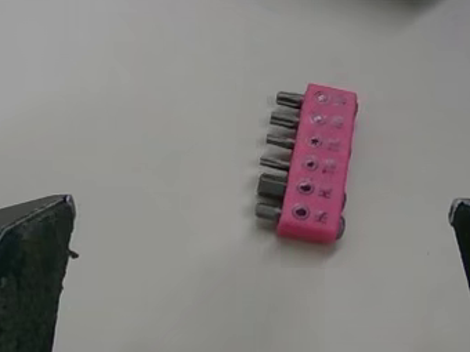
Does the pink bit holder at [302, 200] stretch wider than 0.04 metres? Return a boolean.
false
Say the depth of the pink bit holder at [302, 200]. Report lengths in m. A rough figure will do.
0.15
